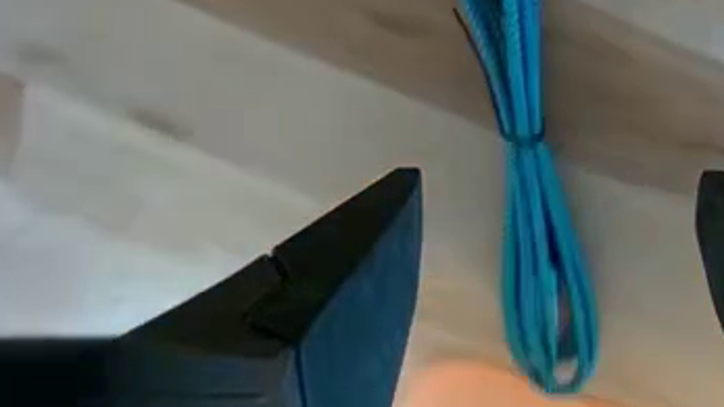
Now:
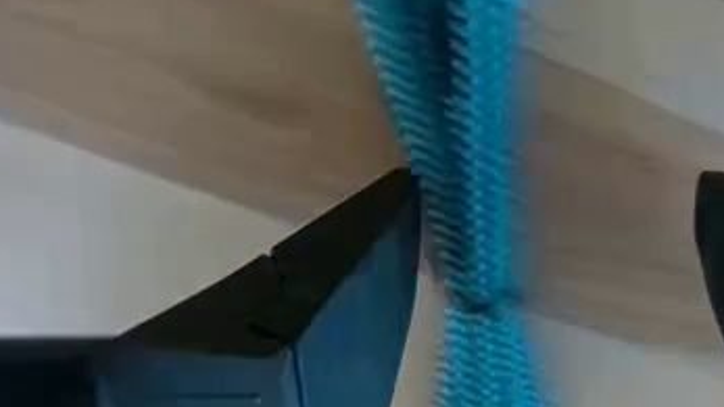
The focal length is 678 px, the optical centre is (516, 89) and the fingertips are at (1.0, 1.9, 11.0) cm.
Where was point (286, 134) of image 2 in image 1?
[414, 42]
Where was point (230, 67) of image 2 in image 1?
[383, 4]
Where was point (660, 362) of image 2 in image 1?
[647, 197]
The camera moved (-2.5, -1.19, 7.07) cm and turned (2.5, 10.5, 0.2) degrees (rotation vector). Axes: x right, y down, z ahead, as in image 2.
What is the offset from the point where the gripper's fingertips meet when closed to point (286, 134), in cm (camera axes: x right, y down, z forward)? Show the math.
Same point in image 1: (414, 42)
Lens distortion: small
Without the rotation = (414, 42) rotated by (-2.5, -10.5, -0.2) degrees = (282, 71)
Shift in y = 71 − 134 = -63 px
Pixels from centre = 71 − 89 = -18 px
Depth = (focal length × move down − pixels from centre × move ahead) / shift = (678 × (-1.19) − (-18) × 7.07) / (-63) = (-806.82 − (-127.26)) / (-63) = -679.56 / (-63) = 10.8 cm
Right of the camera = (x − centre x) × depth / focal length = (286 − 516) × 10.8 / 678 = -3.7 cm
Down from the camera = (y − centre y) × depth / focal length = (134 − 89) × 10.8 / 678 = 0.7 cm
From the fingertips = (right, down, depth) − fingertips = (-3.7, 0.7, 10.8) − (1.0, 1.9, 11.0) = (-4.7, -1.2, -0.2) cm
Would closing now pinch that exact spot? maybe
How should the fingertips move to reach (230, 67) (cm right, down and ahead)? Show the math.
Same point in image 1: (383, 4)
Lens distortion: small
Without the rotation = (383, 4) rotated by (-2.5, -10.5, -0.2) degrees = (248, 31)
Shift in y = 31 − 67 = -36 px
Pixels from centre = 31 − 89 = -58 px
Depth = (focal length × move down − pixels from centre × move ahead) / shift = (678 × (-1.19) − (-58) × 7.07) / (-36) = (-806.82 − (-410.06)) / (-36) = -396.76 / (-36) = 11.0 cm
Right of the camera = (x − centre x) × depth / focal length = (230 − 516) × 11.0 / 678 = -4.6 cm
Down from the camera = (y − centre y) × depth / focal length = (67 − 89) × 11.0 / 678 = -0.4 cm
From the fingertips = (right, down, depth) − fingertips = (-4.6, -0.4, 11.0) − (1.0, 1.9, 11.0) = (-5.6, -2.3, 0.0) cm
Would closing now pinch that exact spot? no
